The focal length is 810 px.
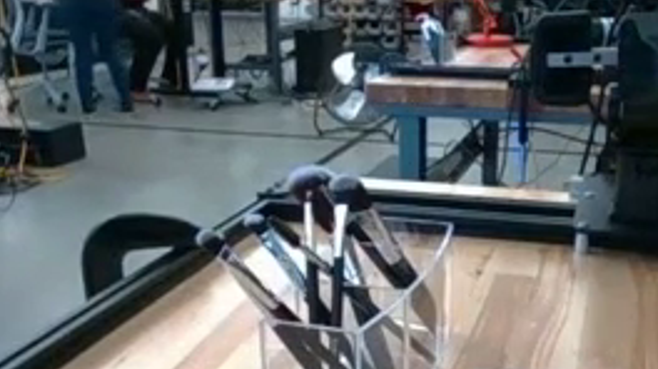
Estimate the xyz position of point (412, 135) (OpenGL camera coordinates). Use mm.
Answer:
(190, 106, -1817)

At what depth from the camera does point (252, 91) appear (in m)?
5.569

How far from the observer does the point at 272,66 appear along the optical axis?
5.243m

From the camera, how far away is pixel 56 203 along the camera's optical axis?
12.378 feet

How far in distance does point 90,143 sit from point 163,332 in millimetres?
4334

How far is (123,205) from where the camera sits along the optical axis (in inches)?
145.54

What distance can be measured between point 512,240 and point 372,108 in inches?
44.40

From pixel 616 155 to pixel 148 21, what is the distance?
4390 millimetres

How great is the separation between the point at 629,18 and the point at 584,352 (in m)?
0.218

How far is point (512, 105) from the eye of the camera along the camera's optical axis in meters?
1.674

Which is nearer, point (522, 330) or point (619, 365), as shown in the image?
point (619, 365)

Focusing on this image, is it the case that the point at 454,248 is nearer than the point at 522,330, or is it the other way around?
the point at 522,330

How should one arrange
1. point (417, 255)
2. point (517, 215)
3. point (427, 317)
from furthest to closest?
1. point (517, 215)
2. point (417, 255)
3. point (427, 317)

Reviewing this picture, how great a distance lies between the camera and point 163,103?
218.03 inches

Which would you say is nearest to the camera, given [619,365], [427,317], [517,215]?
[619,365]

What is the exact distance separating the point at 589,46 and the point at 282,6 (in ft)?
15.897

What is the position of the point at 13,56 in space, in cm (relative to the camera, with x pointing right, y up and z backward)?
(-155.6, 62.6, -437.2)

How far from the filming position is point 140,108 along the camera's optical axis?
5.455 m

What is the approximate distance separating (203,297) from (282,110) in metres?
4.650

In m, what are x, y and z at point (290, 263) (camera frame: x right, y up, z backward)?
(-0.020, -0.043, -0.439)

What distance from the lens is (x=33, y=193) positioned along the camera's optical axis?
3.914 m

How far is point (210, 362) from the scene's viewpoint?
1.728ft
